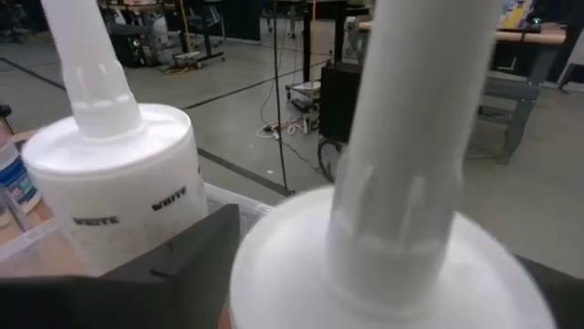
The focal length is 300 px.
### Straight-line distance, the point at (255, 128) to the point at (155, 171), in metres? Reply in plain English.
Straight line: 2.55 m.

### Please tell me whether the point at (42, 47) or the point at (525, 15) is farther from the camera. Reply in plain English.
The point at (42, 47) lies farther out.

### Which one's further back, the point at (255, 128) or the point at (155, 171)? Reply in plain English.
Probably the point at (255, 128).

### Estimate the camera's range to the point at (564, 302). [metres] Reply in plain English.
Somewhere near 0.05 m.

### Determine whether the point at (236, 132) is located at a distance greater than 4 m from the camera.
no

